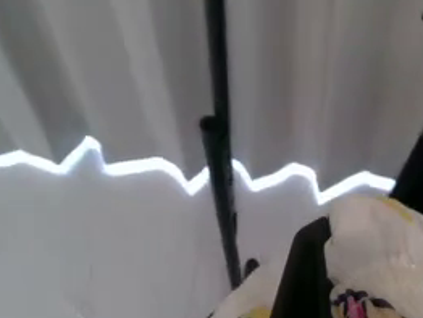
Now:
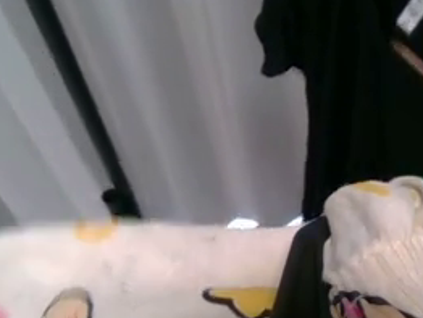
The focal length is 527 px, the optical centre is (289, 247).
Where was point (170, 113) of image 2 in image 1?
[265, 42]
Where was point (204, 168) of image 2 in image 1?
[281, 107]
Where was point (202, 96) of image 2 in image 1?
[303, 32]
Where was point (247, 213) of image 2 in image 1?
[310, 164]
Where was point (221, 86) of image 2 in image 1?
[327, 26]
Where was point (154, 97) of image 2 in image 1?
[254, 21]
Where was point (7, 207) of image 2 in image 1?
[73, 98]
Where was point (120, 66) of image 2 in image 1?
out of view
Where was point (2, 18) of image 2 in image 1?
out of view
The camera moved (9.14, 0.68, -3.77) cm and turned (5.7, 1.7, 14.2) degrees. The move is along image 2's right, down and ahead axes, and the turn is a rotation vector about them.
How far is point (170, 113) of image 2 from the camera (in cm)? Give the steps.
Match in image 1: (265, 42)
Lens distortion: small
Without the rotation = (265, 42) rotated by (-5.7, -1.7, -14.2) degrees = (209, 113)
Disparity in x = 209 − 170 = 39 px
Pixels from centre = 209 − 289 = -80 px
Depth = (focal length × move right − pixels from centre × move ahead) / disparity = (527 × 9.14 − (-80) × (-3.77)) / 39 = (4816.78 − 301.6) / 39 = 4515.18 / 39 = 115.8 cm
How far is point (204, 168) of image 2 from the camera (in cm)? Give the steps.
Match in image 1: (281, 107)
Lens distortion: small
Without the rotation = (281, 107) rotated by (-5.7, -1.7, -14.2) degrees = (239, 169)
Disparity in x = 239 − 204 = 35 px
Pixels from centre = 239 − 289 = -50 px
Depth = (focal length × move right − pixels from centre × move ahead) / disparity = (527 × 9.14 − (-50) × (-3.77)) / 35 = (4816.78 − 188.5) / 35 = 4628.28 / 35 = 132.2 cm
